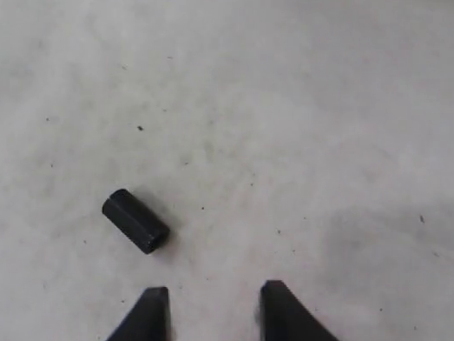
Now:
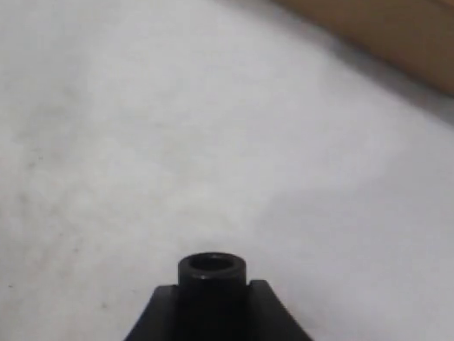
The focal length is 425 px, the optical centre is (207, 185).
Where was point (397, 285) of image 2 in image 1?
out of view
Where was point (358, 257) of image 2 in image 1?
out of view
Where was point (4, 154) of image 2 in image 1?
[192, 113]
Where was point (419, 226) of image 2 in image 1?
out of view
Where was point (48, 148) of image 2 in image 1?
[224, 104]
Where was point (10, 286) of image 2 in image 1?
[198, 218]
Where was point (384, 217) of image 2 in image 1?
out of view
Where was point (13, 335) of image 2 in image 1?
[201, 259]
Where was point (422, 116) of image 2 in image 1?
out of view
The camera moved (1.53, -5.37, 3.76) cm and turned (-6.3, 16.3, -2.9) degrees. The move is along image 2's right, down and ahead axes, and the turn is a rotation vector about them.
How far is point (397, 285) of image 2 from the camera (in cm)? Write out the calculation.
In image 1: out of view, so can't triangulate
Estimated depth ≈ 18.4 cm
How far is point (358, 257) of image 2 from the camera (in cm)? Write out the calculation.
In image 1: out of view, so can't triangulate
Estimated depth ≈ 18.3 cm
